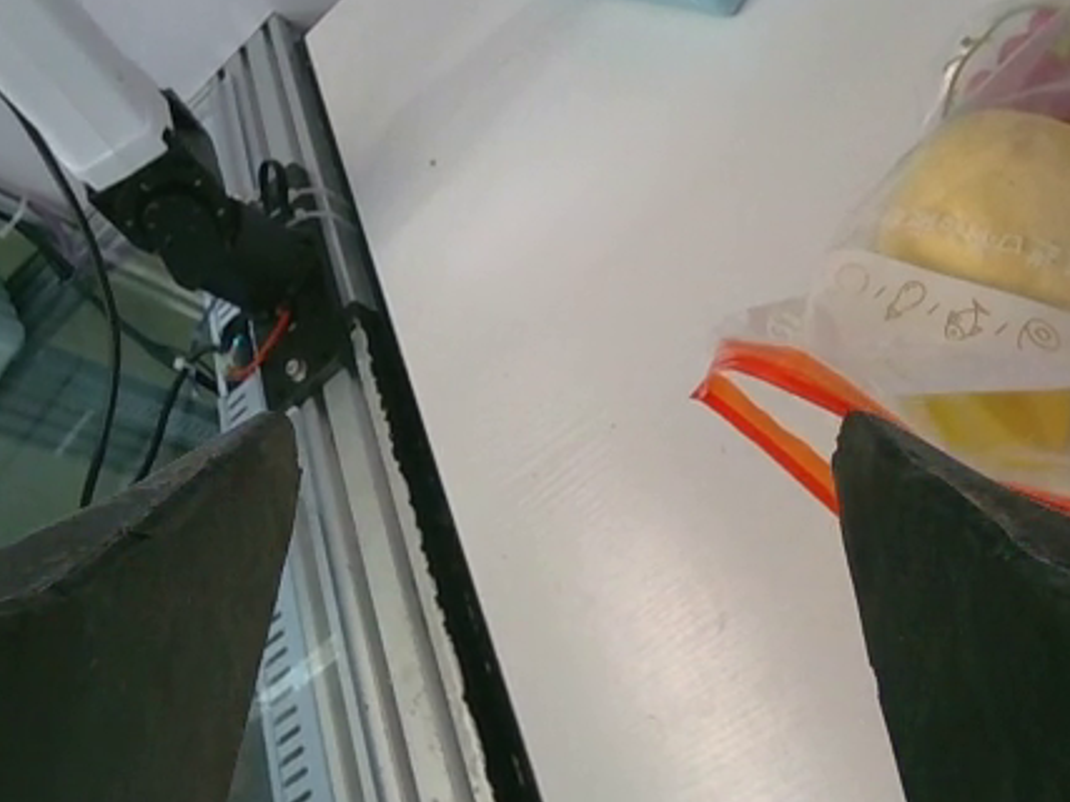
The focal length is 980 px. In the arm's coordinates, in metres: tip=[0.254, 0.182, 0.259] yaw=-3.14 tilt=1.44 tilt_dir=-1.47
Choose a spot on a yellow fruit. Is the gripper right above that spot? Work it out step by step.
Yellow fruit: pixel (1011, 201)
Going straight down, the gripper lands at: (1007, 666)
Gap right in the image: about 0.052 m
Gap up in the image: about 0.104 m
Image right, in the arm's axes = (cos(yaw), sin(yaw)) = (cos(-3.14), sin(-3.14)) = (-1.000, -0.002)
Image up, in the arm's axes = (-sin(yaw), cos(yaw)) = (0.002, -1.000)
Move = gap right * image right + gap up * image up = 0.052 * (-1.000, -0.002) + 0.104 * (0.002, -1.000) = (-0.052, -0.104) m
New position = tip + move = (0.254, 0.182) + (-0.052, -0.104) = (0.202, 0.078) m
Distance to move = sqrt((-0.052)^2 + (-0.104)^2) = 0.116 m
Lined up (within 0.02 m)? 0.116 >= 0.02, so no
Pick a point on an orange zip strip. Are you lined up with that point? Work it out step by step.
Orange zip strip: pixel (783, 369)
Going straight down, the gripper lands at: (1007, 666)
Gap right in the image: about -0.004 m
Gap up in the image: about 0.052 m
Image right, in the arm's axes = (cos(yaw), sin(yaw)) = (cos(-3.14), sin(-3.14)) = (-1.000, -0.002)
Image up, in the arm's axes = (-sin(yaw), cos(yaw)) = (0.002, -1.000)
Move = gap right * image right + gap up * image up = -0.004 * (-1.000, -0.002) + 0.052 * (0.002, -1.000) = (0.004, -0.052) m
New position = tip + move = (0.254, 0.182) + (0.004, -0.052) = (0.258, 0.130) m
Distance to move = sqrt(0.004^2 + (-0.052)^2) = 0.052 m
Lined up (within 0.02 m)? 0.052 >= 0.02, so no
